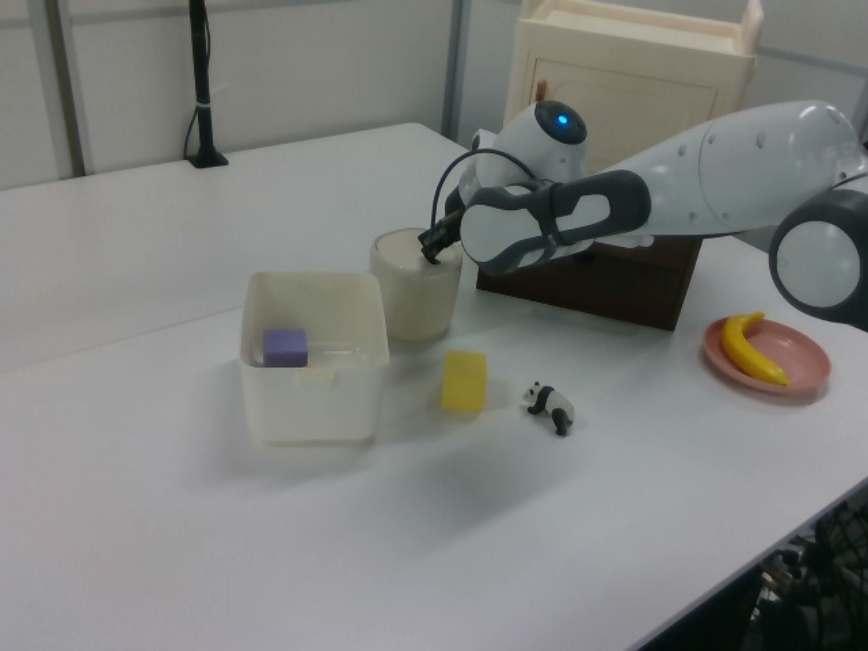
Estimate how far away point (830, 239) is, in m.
0.614
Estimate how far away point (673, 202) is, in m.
0.779
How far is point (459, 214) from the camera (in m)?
1.103
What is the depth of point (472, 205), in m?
0.936
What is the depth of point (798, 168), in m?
0.687
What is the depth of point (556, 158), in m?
0.951
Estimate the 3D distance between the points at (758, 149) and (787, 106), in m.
0.046
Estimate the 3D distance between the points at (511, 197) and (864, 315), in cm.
38.9
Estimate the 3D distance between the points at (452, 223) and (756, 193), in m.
0.476
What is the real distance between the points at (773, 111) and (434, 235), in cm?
52.5
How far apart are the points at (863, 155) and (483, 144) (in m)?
0.494
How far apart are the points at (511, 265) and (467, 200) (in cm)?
17.4
